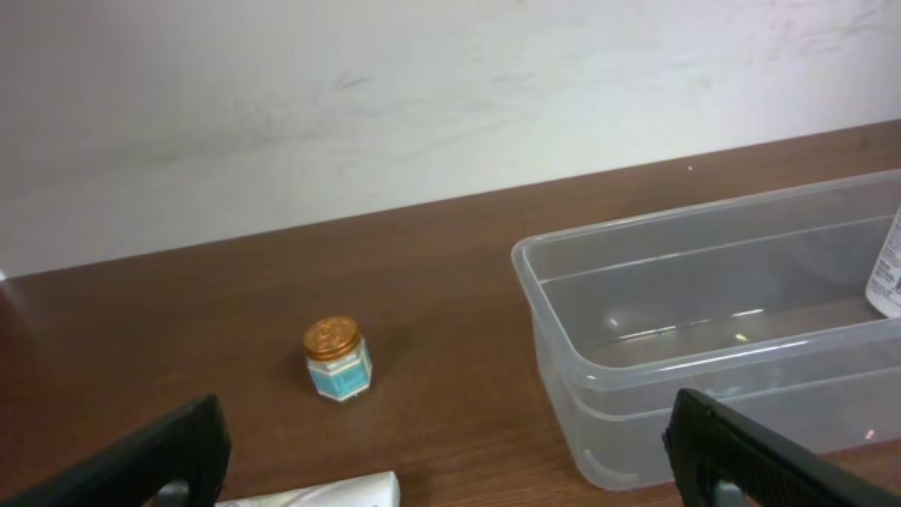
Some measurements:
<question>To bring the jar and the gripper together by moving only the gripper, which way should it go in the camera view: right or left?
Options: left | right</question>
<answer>left</answer>
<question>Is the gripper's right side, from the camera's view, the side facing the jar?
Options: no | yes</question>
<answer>no</answer>
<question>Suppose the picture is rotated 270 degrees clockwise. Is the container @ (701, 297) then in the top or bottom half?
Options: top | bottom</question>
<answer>top</answer>
